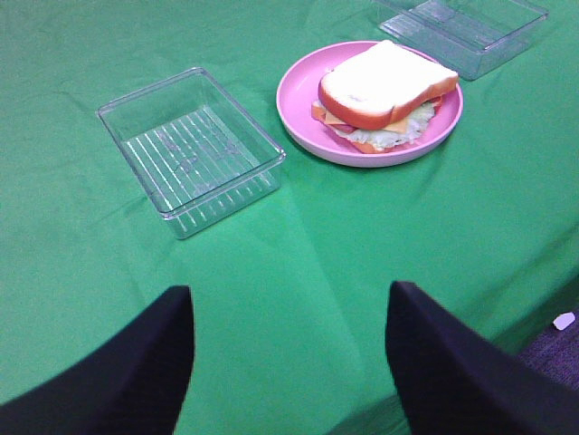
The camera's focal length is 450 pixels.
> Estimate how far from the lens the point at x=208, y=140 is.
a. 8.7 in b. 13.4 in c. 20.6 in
c
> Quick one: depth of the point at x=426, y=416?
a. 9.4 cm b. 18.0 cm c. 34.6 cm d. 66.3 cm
a
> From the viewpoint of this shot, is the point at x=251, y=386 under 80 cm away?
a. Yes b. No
a
